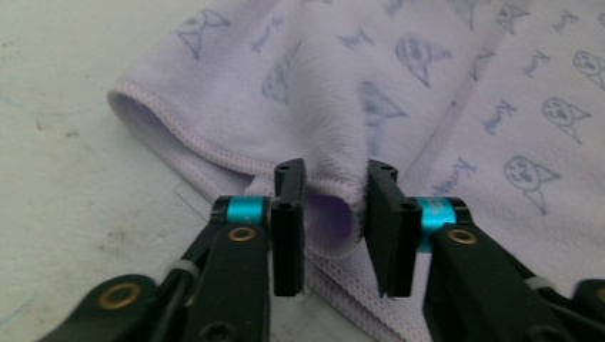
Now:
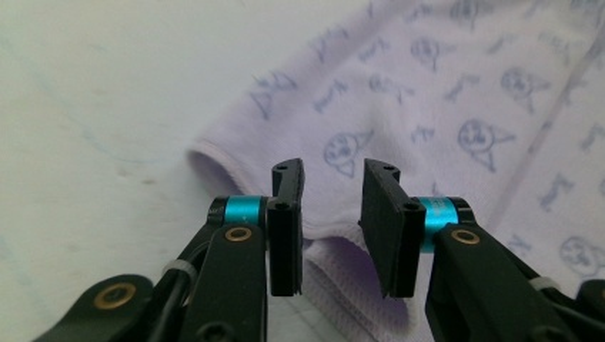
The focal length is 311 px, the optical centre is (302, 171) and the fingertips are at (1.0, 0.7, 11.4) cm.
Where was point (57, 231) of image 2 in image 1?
out of view
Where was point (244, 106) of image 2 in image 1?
[171, 45]
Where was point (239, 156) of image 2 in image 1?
[167, 97]
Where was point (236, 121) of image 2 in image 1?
[162, 61]
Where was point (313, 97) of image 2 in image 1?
[249, 37]
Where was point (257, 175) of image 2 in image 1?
[191, 119]
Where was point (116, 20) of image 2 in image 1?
out of view
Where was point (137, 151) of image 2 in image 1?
[56, 104]
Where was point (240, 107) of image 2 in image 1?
[166, 47]
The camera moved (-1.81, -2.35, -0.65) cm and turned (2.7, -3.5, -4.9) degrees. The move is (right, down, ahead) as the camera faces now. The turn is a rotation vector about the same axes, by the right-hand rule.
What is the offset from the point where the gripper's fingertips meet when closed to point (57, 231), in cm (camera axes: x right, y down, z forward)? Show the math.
In image 1: out of view, so can't triangulate
Estimated depth ~ 13.6 cm
Right of the camera ~ -10.9 cm
Down from the camera ~ 2.7 cm
From the fingertips = (right, down, depth) - fingertips = (-10.9, 2.7, 13.6) - (1.0, 0.7, 11.4) = (-11.9, 2.0, 2.2) cm
Between the fingers? no
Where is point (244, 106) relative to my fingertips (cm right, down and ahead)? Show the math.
In image 1: (171, 45)
Lens distortion: small
Corrected for the turn = (171, 45) rotated by (-2.7, 3.5, 4.9) degrees = (205, 55)
Parallax in y = 55 - 106 = -51 px
Pixels from centre = 55 - 171 = -116 px
Depth = (focal length * move down - pixels from centre * move ahead) / parallax = (311 * (-2.35) - (-116) * (-0.65)) / (-51) = (-730.85 - 75.4) / (-51) = -806.25 / (-51) = 15.8 cm
Right of the camera = (x - centre x) * depth / focal length = (244 - 302) * 15.8 / 311 = -2.9 cm
Down from the camera = (y - centre y) * depth / focal length = (106 - 171) * 15.8 / 311 = -3.3 cm
From the fingertips = (right, down, depth) - fingertips = (-2.9, -3.3, 15.8) - (1.0, 0.7, 11.4) = (-3.9, -4.0, 4.4) cm
Between the fingers? no
